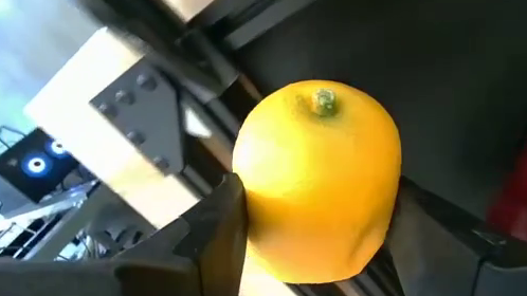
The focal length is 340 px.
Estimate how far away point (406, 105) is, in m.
0.147
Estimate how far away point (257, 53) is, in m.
0.154
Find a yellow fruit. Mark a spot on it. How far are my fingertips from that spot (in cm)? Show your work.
Where the fingertips would meet: pixel (317, 188), depth ≈ 11.0 cm
Yellow fruit: pixel (316, 152), depth ≈ 8.7 cm
Ahead = object depth − fingertip depth = 8.7 − 11.0 = -2.3 cm
Right of the fingertips ≈ -0.2 cm
Down from the fingertips ≈ -1.3 cm
Distance = √(ahead² + right² + down²) = √((-2.3)² + (-0.2)² + (-1.3)²) = 2.6 cm
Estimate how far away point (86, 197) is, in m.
1.361
